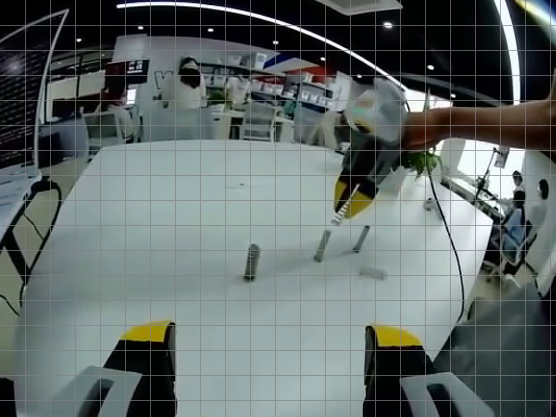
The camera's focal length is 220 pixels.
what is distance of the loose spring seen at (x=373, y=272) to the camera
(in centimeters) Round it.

37

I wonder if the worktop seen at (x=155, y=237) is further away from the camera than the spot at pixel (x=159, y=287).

Yes.

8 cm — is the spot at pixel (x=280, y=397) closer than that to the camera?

No.

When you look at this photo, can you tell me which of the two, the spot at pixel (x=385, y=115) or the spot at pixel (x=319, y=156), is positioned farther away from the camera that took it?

spot at pixel (x=319, y=156)

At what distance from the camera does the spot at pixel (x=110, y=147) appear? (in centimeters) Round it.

81

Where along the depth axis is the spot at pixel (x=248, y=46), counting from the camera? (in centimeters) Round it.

479

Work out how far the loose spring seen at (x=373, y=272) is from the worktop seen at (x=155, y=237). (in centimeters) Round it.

39

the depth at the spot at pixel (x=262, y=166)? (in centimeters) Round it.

81

